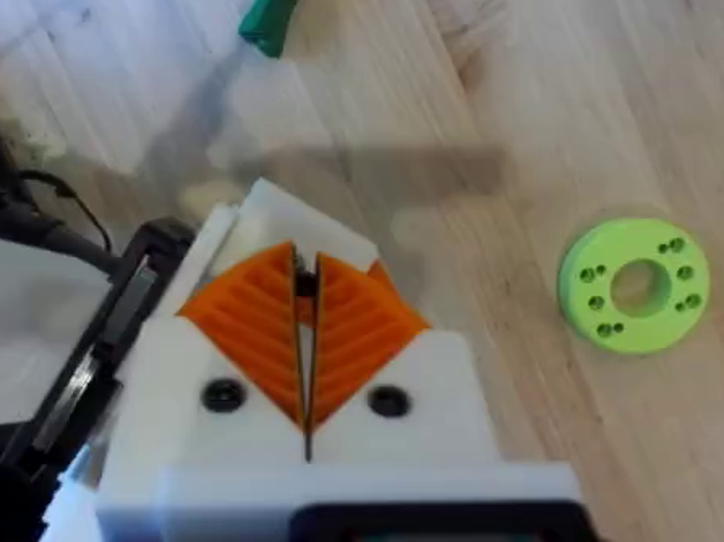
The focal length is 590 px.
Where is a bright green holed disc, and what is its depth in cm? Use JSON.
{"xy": [640, 329], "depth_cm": 37.8}
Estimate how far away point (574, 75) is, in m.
0.38
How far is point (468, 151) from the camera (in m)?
0.39
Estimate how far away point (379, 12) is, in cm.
37.5
